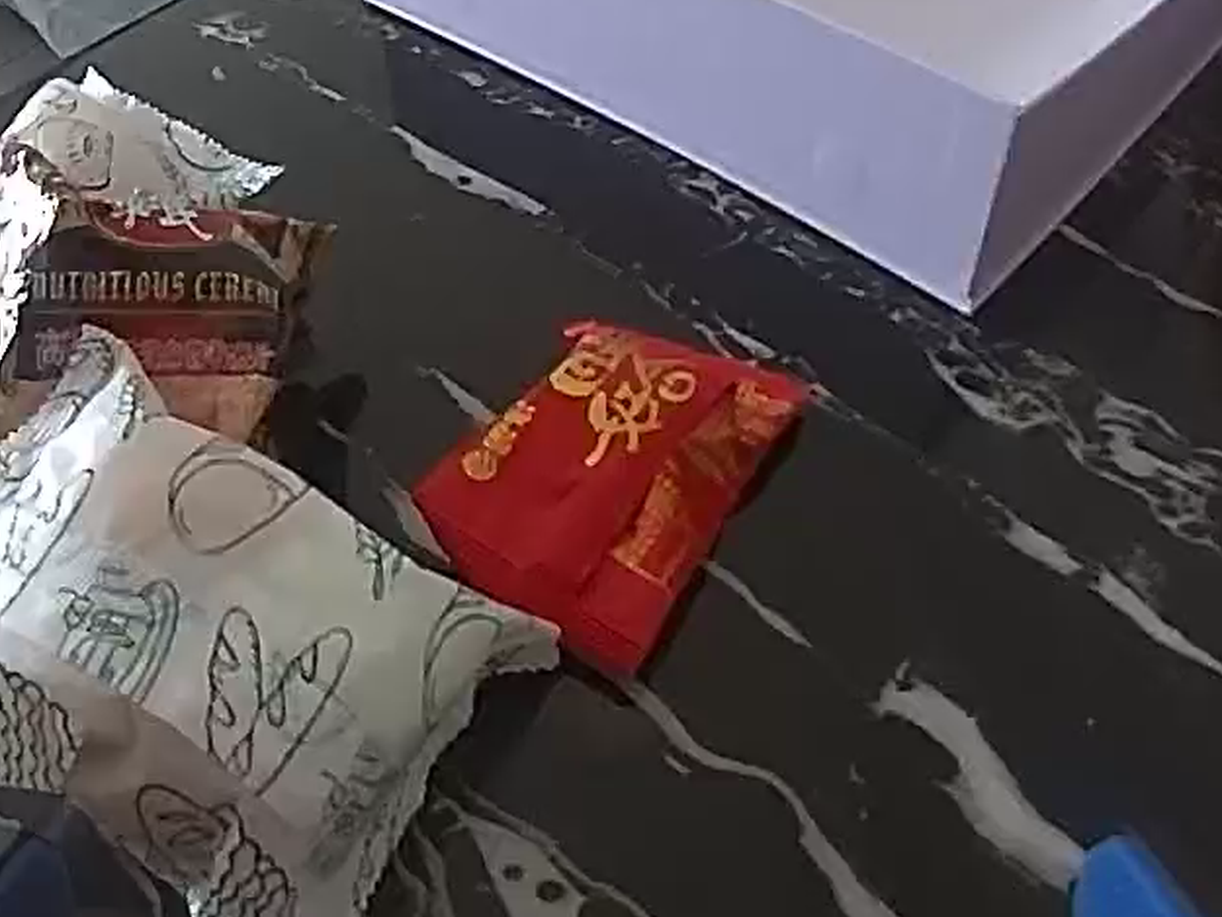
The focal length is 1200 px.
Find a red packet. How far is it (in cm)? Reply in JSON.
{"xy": [587, 501], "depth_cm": 22.3}
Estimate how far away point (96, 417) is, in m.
0.195
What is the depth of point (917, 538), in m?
0.241
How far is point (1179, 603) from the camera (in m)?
0.229
